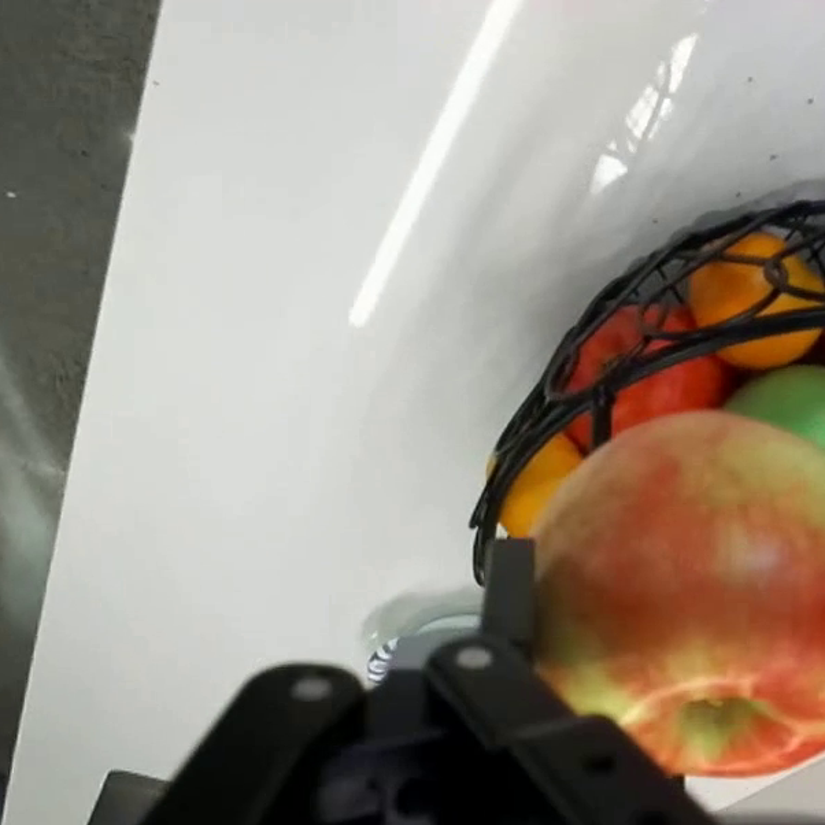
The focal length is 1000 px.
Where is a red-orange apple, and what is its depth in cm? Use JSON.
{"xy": [721, 559], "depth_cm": 15.0}
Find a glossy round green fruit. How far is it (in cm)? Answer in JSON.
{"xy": [818, 402], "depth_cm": 36.2}
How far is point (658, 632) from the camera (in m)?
0.149
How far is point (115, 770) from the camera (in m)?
0.976
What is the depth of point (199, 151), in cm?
40.4
